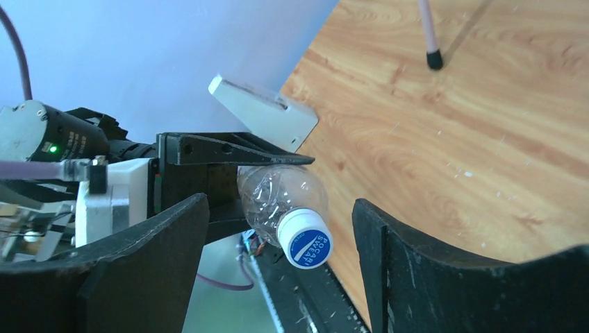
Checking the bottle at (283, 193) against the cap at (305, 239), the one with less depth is the cap.
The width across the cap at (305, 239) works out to 3 cm.
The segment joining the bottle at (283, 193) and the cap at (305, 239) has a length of 5 cm.
